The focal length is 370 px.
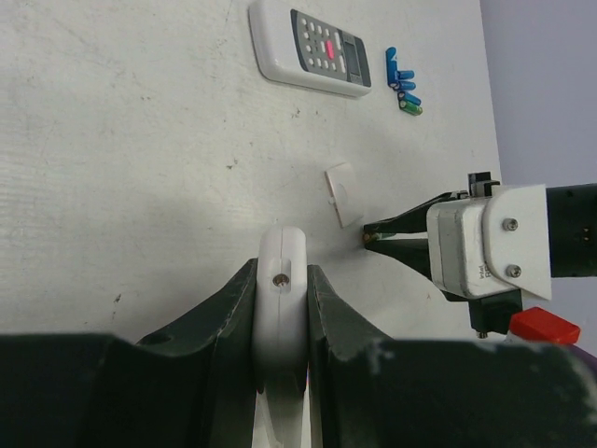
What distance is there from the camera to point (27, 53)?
5.81 inches

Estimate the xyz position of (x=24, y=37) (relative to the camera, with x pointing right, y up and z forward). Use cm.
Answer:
(-11.1, 7.7, 14.8)

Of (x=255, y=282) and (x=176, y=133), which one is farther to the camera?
(x=176, y=133)

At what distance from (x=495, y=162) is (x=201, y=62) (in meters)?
0.68

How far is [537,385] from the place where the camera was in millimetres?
34

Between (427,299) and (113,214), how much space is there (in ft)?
1.14

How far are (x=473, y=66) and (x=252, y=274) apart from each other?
2.383 feet

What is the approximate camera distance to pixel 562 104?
700 mm

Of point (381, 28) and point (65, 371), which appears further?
point (381, 28)

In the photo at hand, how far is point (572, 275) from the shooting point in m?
0.22

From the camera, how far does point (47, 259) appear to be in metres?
0.14

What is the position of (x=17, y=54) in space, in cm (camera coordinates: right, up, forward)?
(-11.2, 6.9, 14.5)

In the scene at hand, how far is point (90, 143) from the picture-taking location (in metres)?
0.16

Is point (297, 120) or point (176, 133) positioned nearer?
point (176, 133)

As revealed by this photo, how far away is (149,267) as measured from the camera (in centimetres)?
17.7

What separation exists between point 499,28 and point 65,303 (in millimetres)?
945

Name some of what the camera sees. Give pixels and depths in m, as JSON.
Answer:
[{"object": "grey screen", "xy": [352, 58], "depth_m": 0.310}, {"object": "remote control", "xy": [281, 245], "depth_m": 0.118}]

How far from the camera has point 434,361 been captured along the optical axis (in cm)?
3.2
